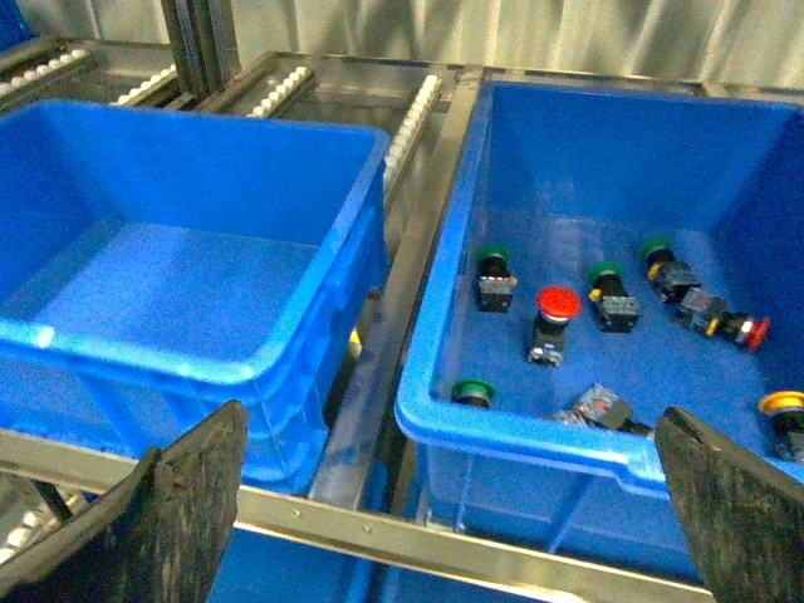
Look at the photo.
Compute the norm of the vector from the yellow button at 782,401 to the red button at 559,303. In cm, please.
Roughly 20.0 cm
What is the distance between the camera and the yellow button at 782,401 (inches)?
Roughly 16.6 in
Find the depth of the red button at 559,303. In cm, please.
Roughly 48.4 cm
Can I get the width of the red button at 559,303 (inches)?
Roughly 1.7 in
